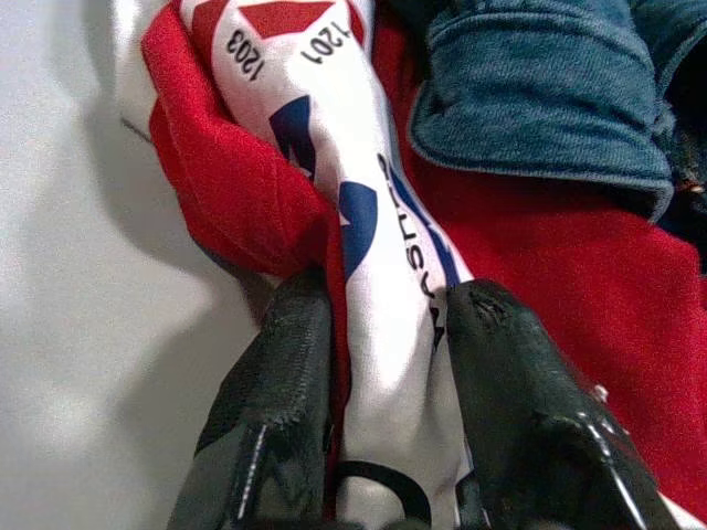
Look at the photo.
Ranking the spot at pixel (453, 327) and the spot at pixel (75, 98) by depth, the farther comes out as the spot at pixel (75, 98).
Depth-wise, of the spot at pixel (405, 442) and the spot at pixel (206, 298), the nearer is the spot at pixel (405, 442).
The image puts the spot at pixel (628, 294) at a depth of 10.6cm.
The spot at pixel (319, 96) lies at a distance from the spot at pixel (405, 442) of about 7.0cm.
